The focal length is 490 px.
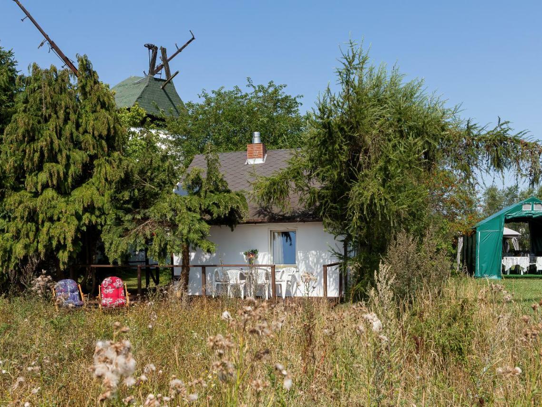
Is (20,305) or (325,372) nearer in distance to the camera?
(325,372)

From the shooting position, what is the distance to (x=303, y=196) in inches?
521

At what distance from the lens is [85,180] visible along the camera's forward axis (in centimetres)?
1298

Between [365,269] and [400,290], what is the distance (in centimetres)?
355

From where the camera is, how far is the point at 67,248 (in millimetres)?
11977

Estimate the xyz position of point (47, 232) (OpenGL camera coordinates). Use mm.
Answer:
(-5372, -688, -11933)

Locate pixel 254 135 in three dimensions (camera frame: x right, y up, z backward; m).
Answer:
(-0.59, 2.48, -18.08)

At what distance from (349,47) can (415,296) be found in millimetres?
6026

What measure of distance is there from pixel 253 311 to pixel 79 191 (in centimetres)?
1107

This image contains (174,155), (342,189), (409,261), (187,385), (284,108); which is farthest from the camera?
(284,108)

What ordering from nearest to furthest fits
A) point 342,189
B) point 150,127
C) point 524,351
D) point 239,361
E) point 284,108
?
point 239,361
point 524,351
point 342,189
point 150,127
point 284,108

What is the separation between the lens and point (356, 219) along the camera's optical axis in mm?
11136

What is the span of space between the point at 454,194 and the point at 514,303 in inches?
588

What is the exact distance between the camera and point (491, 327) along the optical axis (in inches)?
207

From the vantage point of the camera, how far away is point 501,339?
167 inches

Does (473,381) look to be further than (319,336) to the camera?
No

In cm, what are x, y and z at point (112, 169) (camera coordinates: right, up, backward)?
(-400, 85, -1246)

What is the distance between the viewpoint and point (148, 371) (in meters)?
2.97

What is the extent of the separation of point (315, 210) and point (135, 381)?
11634mm

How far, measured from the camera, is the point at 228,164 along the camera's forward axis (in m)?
18.3

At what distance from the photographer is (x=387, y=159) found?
10.9 metres

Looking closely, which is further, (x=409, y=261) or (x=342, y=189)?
(x=342, y=189)

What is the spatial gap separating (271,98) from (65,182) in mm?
22257
